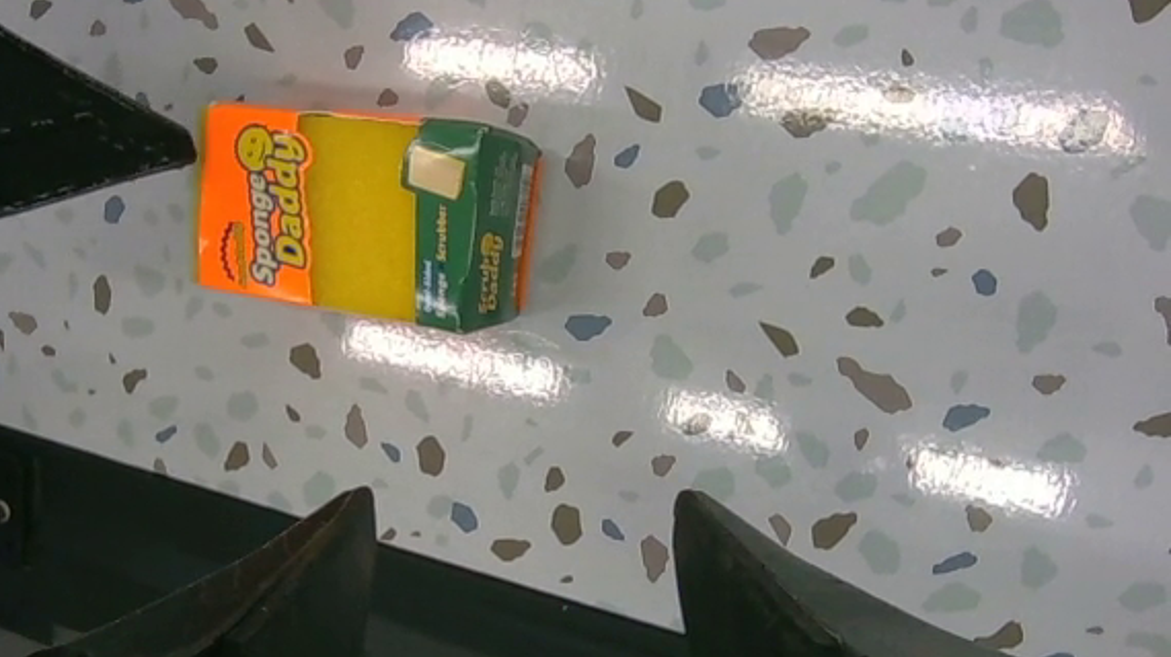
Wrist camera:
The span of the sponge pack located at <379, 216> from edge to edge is 0.07 m.
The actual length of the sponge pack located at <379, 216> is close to 0.13 m.
